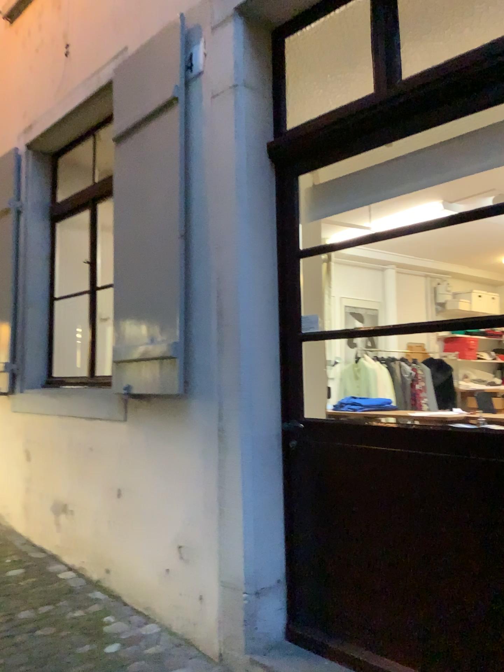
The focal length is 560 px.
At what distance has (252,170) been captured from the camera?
2.41 m

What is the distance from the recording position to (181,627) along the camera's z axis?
2498 millimetres

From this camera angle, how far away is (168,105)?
104 inches

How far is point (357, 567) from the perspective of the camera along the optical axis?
2115mm

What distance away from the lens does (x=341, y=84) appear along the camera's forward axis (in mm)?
2299

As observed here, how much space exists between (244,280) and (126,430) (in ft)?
3.69

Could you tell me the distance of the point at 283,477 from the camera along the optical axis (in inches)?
95.0

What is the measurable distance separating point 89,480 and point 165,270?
1.39 meters

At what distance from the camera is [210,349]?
245 centimetres

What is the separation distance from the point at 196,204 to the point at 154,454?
47.6 inches

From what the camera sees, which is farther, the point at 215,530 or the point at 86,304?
the point at 86,304

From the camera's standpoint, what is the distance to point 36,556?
3371 millimetres

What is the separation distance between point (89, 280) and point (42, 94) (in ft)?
4.70

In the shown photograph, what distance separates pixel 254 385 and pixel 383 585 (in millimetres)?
883

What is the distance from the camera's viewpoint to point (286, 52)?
252 cm

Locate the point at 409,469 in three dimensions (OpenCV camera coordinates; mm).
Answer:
(559, 498, 1970)

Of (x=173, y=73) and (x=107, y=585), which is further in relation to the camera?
(x=107, y=585)

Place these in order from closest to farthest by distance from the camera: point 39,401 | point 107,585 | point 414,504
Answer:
point 414,504
point 107,585
point 39,401

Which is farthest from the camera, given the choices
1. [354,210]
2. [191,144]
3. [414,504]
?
[191,144]

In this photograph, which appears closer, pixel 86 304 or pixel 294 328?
pixel 294 328

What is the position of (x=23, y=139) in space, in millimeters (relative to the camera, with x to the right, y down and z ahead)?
(-1651, -1377, 4059)

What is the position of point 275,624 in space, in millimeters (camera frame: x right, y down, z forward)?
(102, 1218, 2299)

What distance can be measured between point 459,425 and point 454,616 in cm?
62
